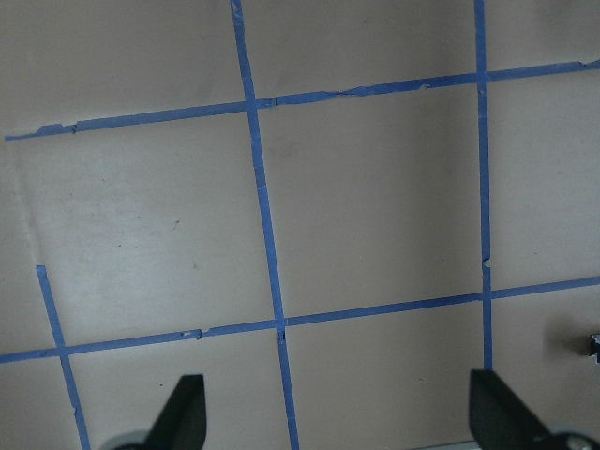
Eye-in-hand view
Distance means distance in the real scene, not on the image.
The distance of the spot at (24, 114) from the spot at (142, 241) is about 7 inches.
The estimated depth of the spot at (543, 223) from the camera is 19 inches.
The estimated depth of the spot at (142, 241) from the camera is 18 inches.
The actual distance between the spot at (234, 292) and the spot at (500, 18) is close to 16 inches.
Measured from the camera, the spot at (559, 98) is 18 inches away.
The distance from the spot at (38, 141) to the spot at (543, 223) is 21 inches.
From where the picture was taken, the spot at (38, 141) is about 17 inches away.
